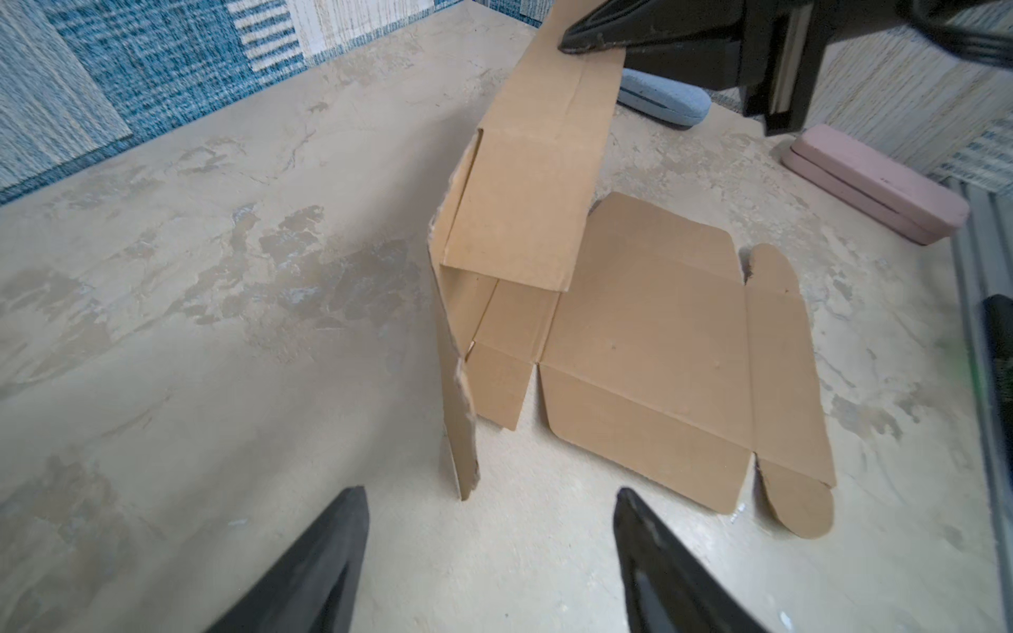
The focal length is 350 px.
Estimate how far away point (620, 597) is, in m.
0.19
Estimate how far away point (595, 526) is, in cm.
20.4
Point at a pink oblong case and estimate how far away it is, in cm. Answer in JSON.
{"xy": [877, 186], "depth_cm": 36.9}
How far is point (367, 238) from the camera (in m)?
0.30
